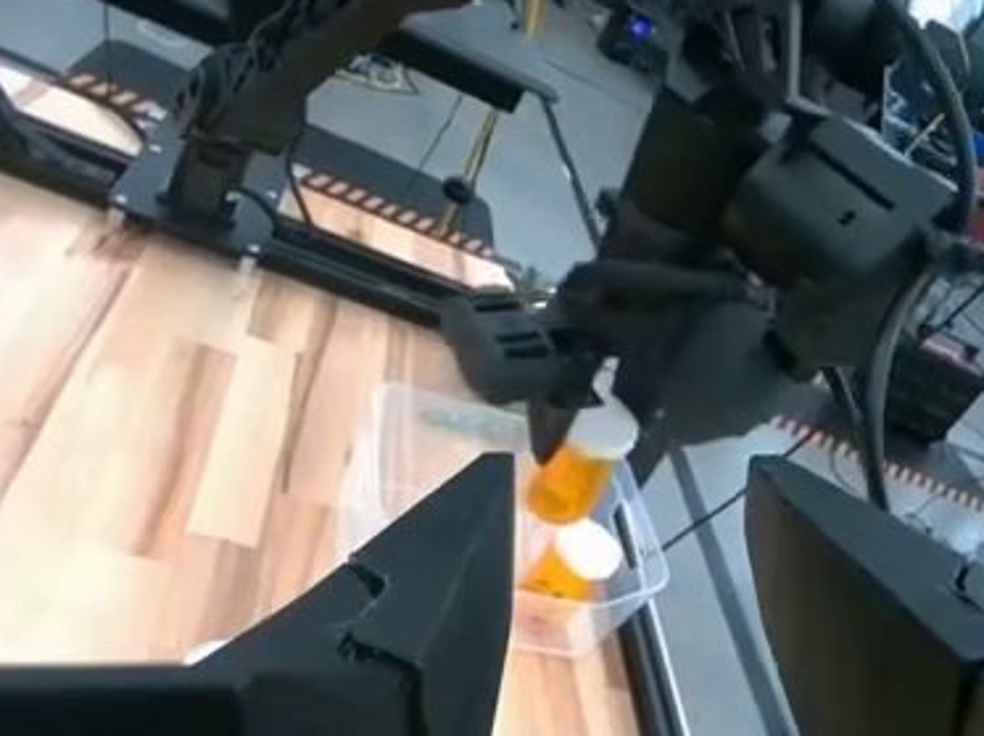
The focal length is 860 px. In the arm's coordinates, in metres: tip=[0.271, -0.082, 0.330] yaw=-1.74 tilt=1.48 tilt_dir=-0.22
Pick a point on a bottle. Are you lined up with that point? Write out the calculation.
Bottle: pixel (573, 476)
Where the gripper would land if lowered straight down: below the picture
Error right in the picture ≈ 0.099 m
Error up in the picture ≈ 0.298 m
Picture right, in the arm's axes = (cos(yaw), sin(yaw)) = (cos(-1.74), sin(-1.74)) = (-0.168, -0.986)
Picture up, in the arm's axes = (-sin(yaw), cos(yaw)) = (0.986, -0.168)
Move = error right * picture right + error up * picture up = 0.099 * (-0.168, -0.986) + 0.298 * (0.986, -0.168) = (0.277, -0.148) m
Target = tip + move = (0.271, -0.082) + (0.277, -0.148) = (0.548, -0.230) m
Length of the move = sqrt(0.277^2 + (-0.148)^2) = 0.314 m
Lined up (within 0.02 m)? 0.314 >= 0.02, so no
